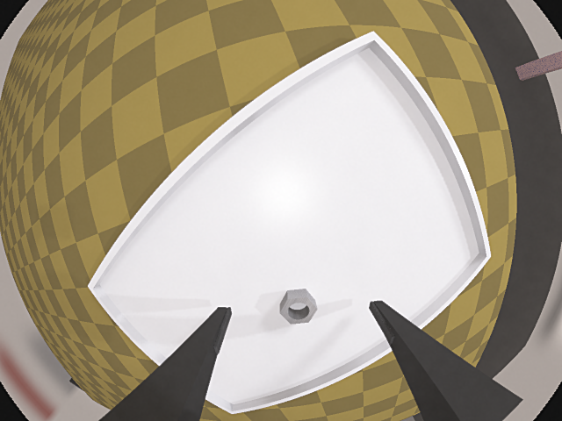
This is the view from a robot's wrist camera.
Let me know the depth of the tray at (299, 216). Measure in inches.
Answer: 4.3 in
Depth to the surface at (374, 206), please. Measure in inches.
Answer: 4.3 in
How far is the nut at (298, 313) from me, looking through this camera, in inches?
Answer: 4.5 in
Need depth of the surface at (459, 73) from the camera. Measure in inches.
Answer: 3.6 in
